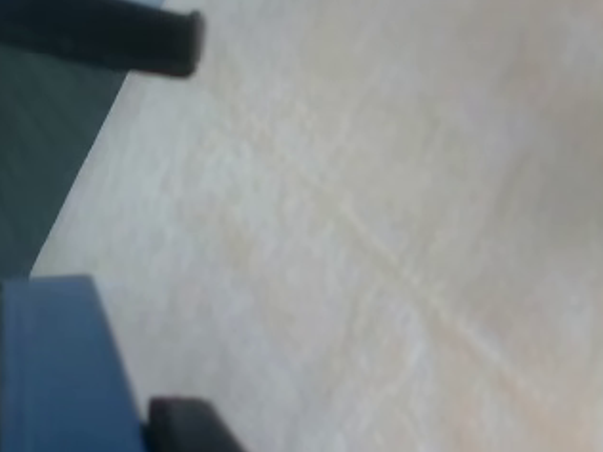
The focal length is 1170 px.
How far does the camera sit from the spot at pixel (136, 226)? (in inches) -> Somewhere near 27.6 in.
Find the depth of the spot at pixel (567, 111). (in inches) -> 17.7 in or so.
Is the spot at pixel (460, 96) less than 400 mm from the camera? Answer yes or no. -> no
